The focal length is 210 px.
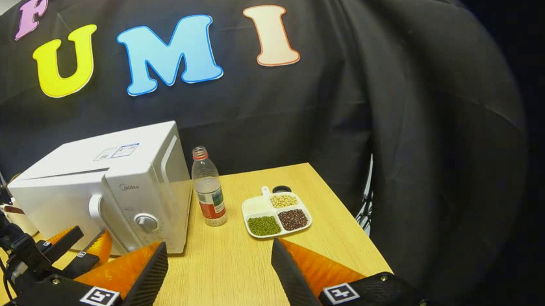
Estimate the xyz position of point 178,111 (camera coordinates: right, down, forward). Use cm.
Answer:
(-31.8, -16.7, 65.6)

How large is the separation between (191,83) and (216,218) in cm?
50.4

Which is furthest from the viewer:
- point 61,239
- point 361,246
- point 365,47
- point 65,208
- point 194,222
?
point 365,47

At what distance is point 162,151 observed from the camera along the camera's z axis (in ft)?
1.189

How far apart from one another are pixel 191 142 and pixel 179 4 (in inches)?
24.40

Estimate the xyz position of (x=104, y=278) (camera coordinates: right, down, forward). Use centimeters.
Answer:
(-8.0, 7.6, 6.2)

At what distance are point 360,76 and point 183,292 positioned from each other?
0.873 meters

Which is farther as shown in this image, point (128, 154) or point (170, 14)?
point (170, 14)

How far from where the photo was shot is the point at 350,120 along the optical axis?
751 millimetres

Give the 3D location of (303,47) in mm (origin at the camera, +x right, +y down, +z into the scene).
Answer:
(143, -443, 689)

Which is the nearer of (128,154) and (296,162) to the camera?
(128,154)

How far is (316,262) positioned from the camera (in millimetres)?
109

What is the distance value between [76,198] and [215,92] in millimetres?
568

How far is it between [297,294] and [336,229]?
15.56 inches

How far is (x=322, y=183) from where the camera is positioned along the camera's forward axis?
636 mm

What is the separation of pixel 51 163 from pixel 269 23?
85.3cm

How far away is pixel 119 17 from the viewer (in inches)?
17.88

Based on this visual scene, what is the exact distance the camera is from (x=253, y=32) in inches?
24.89

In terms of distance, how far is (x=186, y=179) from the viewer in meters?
0.546

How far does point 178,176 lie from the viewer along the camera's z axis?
0.448 meters

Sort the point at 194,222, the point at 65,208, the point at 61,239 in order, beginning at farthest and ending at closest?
1. the point at 194,222
2. the point at 65,208
3. the point at 61,239

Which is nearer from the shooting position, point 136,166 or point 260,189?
point 136,166

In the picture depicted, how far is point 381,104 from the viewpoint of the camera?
63.3cm
